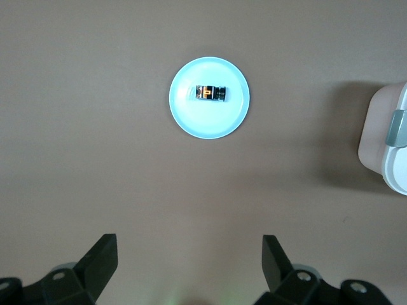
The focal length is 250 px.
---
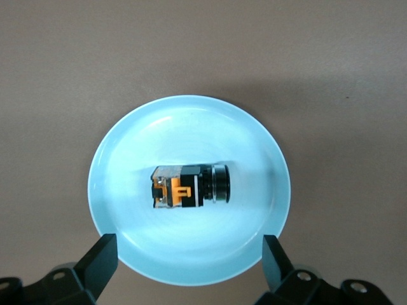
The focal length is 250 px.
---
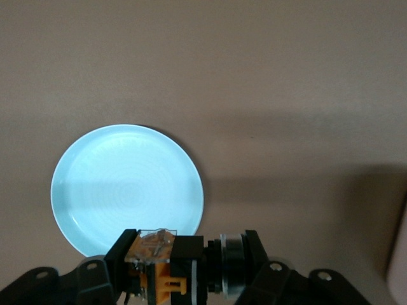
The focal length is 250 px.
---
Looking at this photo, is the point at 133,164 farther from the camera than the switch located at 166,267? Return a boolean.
true
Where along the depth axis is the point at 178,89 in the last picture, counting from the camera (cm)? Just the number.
30.2
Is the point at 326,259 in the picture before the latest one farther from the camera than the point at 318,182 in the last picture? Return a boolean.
false
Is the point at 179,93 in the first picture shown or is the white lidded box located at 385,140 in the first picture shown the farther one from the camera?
point at 179,93 in the first picture shown
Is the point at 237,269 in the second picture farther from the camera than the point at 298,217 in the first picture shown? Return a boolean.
false
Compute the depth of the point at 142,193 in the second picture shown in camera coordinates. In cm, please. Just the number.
23.9
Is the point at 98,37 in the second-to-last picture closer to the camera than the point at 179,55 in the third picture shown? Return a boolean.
true
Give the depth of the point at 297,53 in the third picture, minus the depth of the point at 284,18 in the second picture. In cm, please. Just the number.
9.0
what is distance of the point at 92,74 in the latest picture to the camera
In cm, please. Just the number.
29.5
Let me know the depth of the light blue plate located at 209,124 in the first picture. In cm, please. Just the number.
59.2
